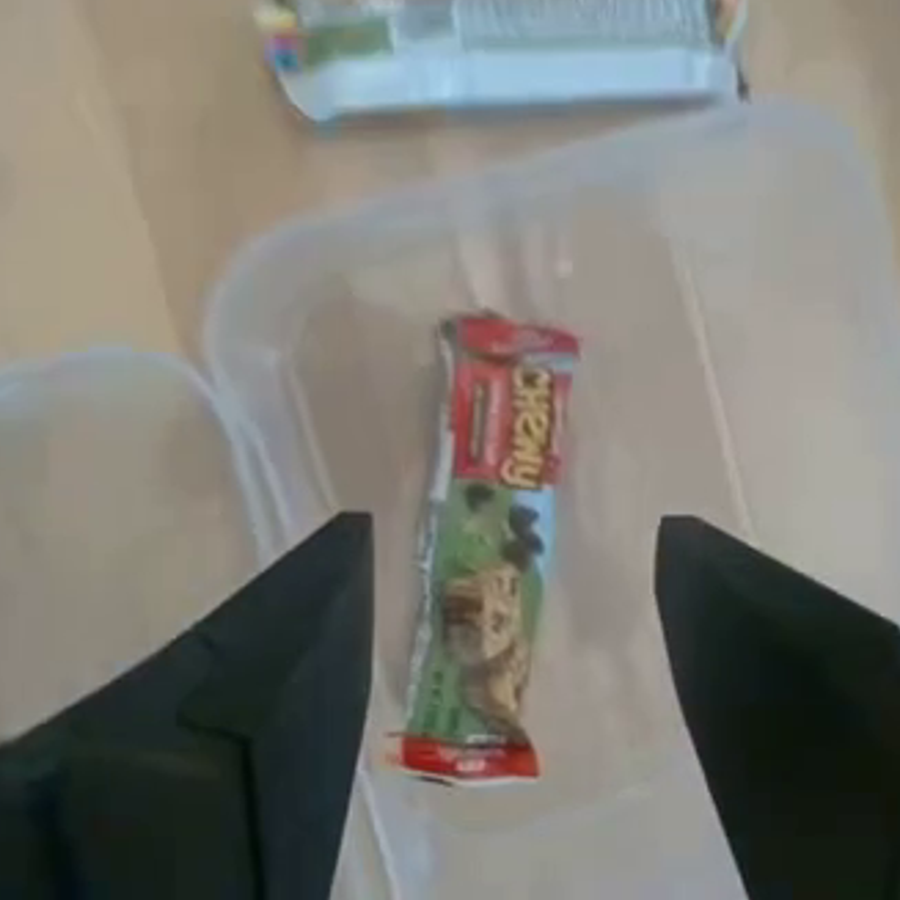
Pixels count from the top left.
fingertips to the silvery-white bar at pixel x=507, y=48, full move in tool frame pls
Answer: 8mm right, 61mm up, 160mm forward.
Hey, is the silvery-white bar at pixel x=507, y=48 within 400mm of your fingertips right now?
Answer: Yes.
